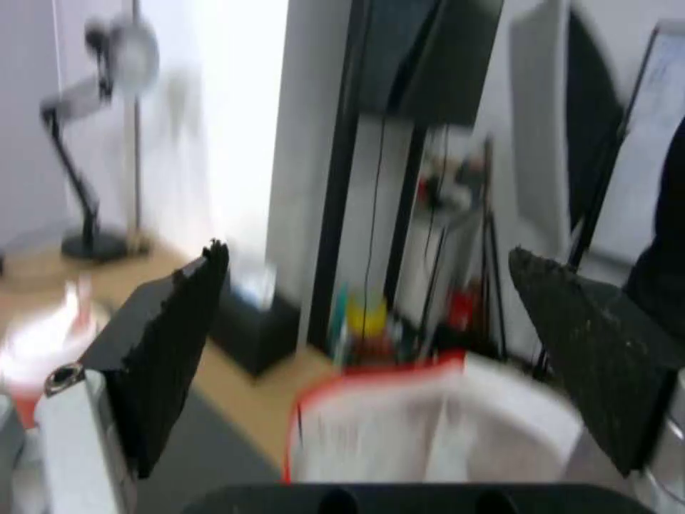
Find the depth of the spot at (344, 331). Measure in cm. Depth: 102.6 centimeters.
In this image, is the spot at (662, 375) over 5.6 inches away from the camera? no
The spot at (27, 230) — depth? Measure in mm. The depth is 1167 millimeters.
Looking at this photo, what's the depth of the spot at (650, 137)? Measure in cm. Estimated at 178.6 centimeters.
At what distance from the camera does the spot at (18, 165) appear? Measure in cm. It's roughly 111.4 centimeters from the lens.
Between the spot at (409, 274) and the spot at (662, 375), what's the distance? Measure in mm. I'd say 1738 millimeters.
